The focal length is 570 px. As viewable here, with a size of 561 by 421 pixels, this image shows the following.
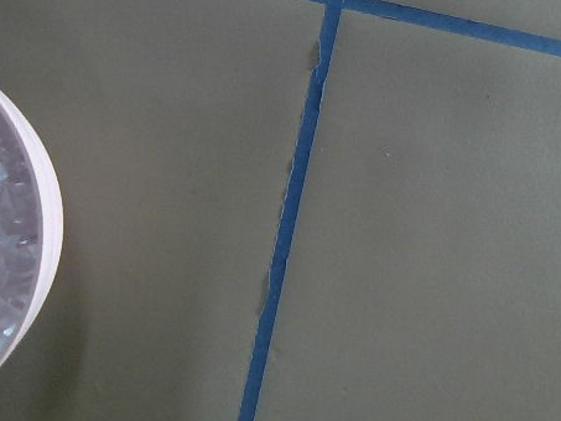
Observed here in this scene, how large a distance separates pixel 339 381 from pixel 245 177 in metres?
0.14

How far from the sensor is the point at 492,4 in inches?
13.91

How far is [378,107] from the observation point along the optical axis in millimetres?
360

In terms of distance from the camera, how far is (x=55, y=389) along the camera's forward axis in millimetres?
376

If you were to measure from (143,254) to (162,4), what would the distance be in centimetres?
15.8

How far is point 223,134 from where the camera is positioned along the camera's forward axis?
0.36 m

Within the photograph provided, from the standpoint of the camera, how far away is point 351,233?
0.36 meters

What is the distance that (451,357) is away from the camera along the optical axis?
0.37 m

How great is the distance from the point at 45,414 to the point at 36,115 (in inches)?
7.37

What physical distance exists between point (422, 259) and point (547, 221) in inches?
3.36

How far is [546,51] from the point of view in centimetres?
35.4

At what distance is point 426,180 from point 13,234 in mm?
241

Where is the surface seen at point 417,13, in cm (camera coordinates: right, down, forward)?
(8.8, -12.6, 35.5)

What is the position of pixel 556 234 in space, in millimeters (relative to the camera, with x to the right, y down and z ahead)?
(179, 16, 361)

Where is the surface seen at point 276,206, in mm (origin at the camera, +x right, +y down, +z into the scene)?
(-2, -3, 365)

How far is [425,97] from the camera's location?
0.36m

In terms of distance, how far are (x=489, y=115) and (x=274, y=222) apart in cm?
15.4

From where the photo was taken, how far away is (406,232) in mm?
364
